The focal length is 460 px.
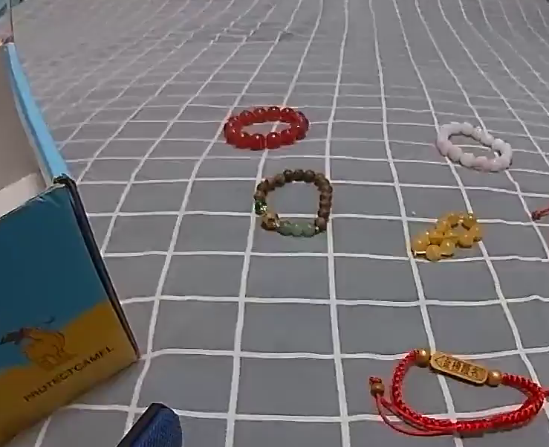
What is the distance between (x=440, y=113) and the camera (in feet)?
1.437

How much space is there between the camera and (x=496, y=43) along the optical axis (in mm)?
708

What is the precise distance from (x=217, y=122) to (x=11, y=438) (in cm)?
32.2

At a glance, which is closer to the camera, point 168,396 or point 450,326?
point 168,396

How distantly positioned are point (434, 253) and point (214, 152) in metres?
0.200

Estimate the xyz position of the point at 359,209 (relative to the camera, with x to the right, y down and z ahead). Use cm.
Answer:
(5.7, -1.0, 30.6)

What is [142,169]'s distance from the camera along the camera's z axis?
0.358m

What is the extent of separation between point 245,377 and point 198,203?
0.476ft

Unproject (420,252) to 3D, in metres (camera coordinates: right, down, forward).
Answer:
(0.090, 0.017, 0.272)

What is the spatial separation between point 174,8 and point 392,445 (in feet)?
3.021

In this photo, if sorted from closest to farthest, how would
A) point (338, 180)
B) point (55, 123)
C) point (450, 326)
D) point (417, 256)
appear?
point (450, 326)
point (417, 256)
point (338, 180)
point (55, 123)

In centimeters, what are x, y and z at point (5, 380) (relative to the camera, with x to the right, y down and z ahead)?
(-12.6, 6.4, 17.4)

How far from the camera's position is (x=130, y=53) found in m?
0.664

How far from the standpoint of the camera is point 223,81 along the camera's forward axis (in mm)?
518

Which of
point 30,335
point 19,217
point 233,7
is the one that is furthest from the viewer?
point 233,7

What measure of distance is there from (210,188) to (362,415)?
0.201 m

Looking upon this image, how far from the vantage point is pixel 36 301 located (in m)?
0.169

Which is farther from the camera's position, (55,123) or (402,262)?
(55,123)

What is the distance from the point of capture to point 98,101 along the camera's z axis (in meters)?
0.495

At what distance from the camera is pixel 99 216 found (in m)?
0.315

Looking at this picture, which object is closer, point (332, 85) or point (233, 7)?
point (332, 85)

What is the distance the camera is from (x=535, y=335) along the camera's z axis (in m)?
0.216

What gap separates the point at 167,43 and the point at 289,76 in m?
0.274
